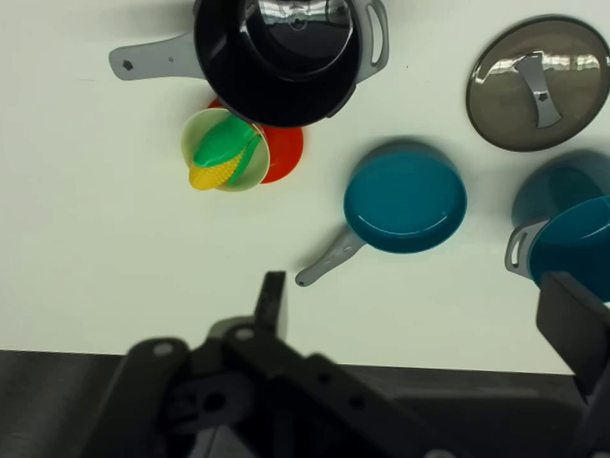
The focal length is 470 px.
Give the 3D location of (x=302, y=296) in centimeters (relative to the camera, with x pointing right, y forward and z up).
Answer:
(-0.2, 55.8, -8.0)

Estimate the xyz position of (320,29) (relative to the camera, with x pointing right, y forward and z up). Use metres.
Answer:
(0.013, 0.373, 0.159)

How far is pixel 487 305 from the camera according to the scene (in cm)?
53.0

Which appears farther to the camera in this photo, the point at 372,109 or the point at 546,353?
the point at 546,353

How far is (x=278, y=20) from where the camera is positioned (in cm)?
37.2

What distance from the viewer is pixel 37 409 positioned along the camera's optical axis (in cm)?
91.9

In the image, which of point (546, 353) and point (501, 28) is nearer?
point (501, 28)

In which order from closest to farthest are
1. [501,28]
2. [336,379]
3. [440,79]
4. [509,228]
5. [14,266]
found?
[336,379] → [501,28] → [440,79] → [509,228] → [14,266]

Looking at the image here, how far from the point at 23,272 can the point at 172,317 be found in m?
0.192

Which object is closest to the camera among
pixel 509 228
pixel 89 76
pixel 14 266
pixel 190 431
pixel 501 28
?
pixel 190 431

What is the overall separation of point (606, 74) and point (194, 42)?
319 mm

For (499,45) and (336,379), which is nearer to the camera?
(336,379)

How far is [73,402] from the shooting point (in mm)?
936

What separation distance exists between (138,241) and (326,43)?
1.022 ft

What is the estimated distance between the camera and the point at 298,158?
1.440ft

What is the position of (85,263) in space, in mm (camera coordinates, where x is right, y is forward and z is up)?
(-265, 573, -41)

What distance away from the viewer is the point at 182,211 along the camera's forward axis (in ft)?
1.660

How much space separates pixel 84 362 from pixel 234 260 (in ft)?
2.120

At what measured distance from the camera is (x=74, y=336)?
2.174 feet

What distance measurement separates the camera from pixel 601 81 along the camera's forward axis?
369 millimetres

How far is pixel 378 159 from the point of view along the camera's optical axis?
418 millimetres

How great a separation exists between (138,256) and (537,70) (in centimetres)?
45.3

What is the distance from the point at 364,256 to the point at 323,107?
0.211 m
